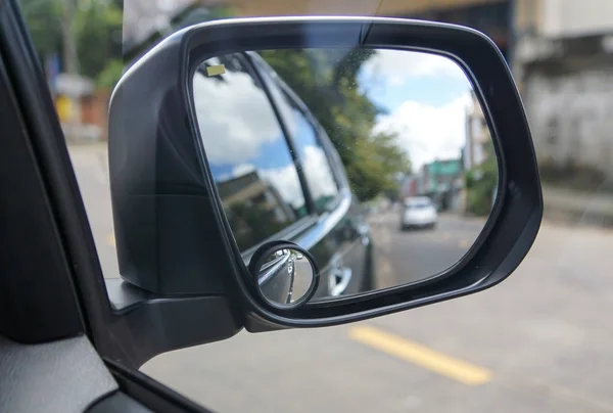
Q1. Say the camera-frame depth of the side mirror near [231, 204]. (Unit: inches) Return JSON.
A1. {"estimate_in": 23.5}

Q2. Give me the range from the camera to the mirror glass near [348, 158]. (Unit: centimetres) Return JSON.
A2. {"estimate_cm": 68.1}

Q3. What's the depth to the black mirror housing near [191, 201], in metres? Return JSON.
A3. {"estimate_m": 0.532}

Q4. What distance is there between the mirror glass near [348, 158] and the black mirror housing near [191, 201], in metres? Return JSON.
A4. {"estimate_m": 0.177}

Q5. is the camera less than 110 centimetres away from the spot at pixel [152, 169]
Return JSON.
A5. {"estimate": true}

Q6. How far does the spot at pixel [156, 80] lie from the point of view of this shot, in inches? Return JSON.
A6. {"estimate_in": 20.3}

